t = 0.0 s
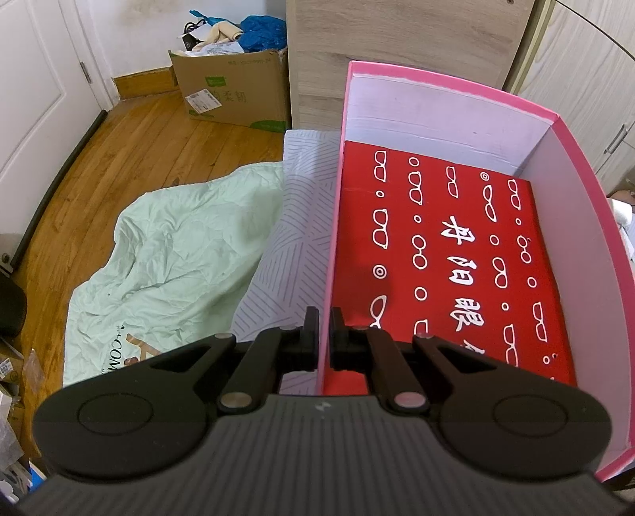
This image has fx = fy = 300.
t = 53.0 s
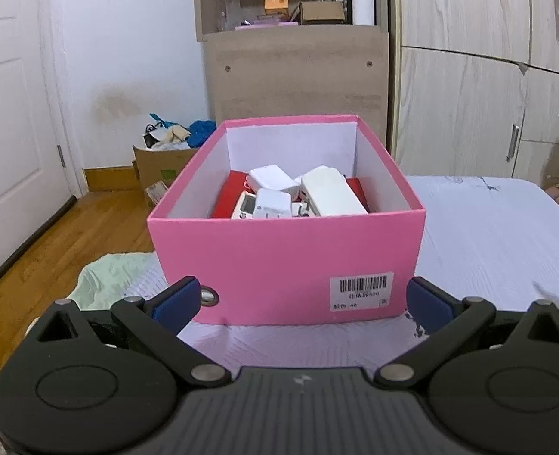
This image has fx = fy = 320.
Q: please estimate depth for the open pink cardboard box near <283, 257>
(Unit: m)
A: 0.231 m
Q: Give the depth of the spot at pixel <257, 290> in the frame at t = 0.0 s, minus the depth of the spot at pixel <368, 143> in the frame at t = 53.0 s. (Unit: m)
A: -0.161 m
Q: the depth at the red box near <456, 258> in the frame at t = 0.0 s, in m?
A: 0.211 m
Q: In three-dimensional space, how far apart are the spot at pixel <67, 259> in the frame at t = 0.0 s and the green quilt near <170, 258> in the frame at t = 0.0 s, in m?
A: 0.385 m
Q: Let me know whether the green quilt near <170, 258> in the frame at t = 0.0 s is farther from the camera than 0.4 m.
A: Yes
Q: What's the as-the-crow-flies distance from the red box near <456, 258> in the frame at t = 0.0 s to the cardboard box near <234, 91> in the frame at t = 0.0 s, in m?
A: 0.741 m
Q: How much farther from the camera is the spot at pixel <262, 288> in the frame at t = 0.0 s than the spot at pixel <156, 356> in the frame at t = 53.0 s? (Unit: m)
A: 0.160 m
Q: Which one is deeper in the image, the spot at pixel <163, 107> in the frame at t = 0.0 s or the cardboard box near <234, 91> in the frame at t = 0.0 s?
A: The spot at pixel <163, 107> in the frame at t = 0.0 s
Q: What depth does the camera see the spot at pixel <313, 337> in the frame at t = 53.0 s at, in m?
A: 0.258 m
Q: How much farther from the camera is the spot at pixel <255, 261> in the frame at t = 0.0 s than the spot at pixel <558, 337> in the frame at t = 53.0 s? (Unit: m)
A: 0.546 m
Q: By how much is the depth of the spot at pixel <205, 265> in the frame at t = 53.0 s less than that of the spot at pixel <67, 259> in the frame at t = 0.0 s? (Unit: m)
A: 0.366 m
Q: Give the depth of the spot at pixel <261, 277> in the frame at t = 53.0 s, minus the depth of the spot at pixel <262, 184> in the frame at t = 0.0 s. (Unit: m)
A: -0.448 m
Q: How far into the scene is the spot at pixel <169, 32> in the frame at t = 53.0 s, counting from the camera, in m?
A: 1.043 m
